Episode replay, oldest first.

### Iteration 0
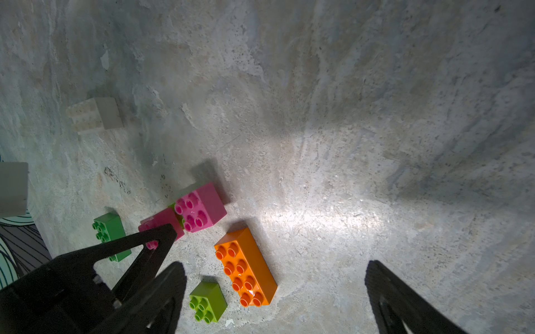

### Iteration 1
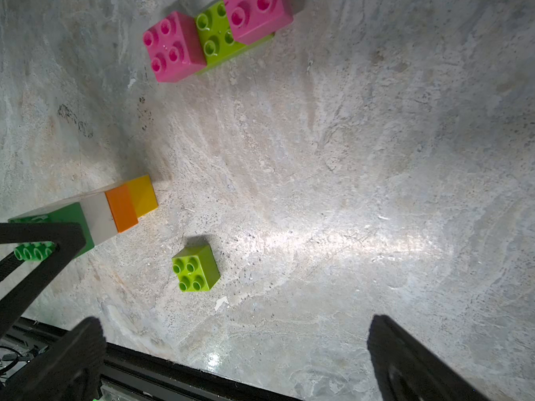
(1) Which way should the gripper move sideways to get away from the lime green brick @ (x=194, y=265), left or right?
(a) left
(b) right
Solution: b
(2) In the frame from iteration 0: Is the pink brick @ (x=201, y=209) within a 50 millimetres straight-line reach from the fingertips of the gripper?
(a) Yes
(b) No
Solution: b
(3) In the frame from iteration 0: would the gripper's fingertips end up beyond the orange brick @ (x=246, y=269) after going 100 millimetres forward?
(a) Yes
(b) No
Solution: a
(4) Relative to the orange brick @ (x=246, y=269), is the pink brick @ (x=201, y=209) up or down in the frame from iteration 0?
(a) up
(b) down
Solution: a
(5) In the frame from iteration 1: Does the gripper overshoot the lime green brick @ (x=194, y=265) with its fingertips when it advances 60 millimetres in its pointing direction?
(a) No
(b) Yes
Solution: a
